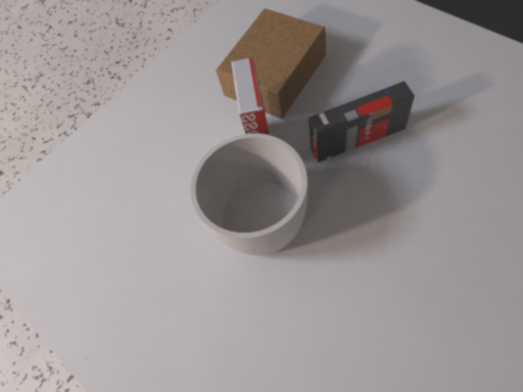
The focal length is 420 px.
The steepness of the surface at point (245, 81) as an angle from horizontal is 0 deg.
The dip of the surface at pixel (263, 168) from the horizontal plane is 80 deg.
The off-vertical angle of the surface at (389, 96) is 89 deg.
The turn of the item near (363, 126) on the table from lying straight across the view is 20 deg.
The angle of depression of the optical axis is 63 deg.
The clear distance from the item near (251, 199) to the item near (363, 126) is 2.3 centimetres.
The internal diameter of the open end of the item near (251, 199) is 5.9 centimetres.
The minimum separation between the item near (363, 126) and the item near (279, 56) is 3.3 centimetres.
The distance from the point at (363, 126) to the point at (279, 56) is 8.0 centimetres.
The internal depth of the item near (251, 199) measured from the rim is 4.5 centimetres.
